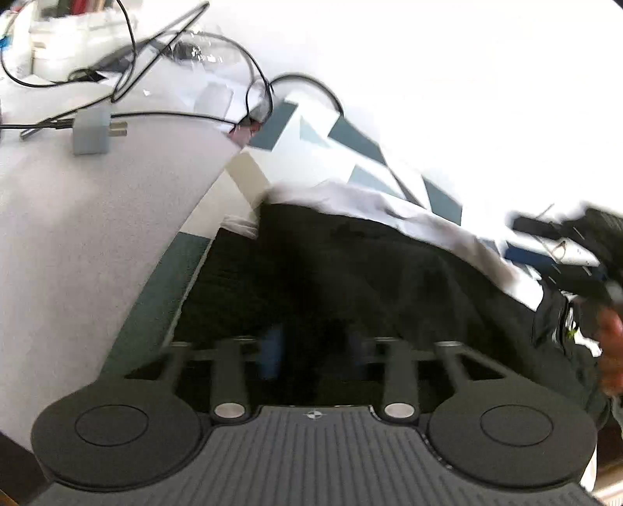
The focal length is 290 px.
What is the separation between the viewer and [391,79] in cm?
37.9

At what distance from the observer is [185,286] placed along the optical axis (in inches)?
6.57

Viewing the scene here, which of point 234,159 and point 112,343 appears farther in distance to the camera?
point 234,159

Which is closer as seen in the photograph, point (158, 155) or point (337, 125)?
point (158, 155)

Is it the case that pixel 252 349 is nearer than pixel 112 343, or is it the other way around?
pixel 252 349

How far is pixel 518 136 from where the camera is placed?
1.275 ft

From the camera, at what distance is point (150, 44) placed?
1.045 feet

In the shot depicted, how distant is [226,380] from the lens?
0.232ft

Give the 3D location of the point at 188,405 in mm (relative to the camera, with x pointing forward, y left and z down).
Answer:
(57, 30, 35)

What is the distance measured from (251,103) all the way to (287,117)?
58 mm

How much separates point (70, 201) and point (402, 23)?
460 mm

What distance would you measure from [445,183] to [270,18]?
0.418m

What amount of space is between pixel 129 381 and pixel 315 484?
0.183 feet

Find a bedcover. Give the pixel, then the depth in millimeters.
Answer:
(350,144), 401 millimeters

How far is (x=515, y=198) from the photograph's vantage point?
18.66 inches

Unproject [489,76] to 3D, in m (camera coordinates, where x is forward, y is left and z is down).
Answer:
(0.333, -0.283, -0.292)

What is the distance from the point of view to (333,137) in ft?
1.275

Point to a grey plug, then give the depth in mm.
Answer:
(91,130), 154 mm

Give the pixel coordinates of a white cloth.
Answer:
(409, 217)

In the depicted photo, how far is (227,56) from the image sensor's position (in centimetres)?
36.8

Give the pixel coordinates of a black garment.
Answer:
(350,280)
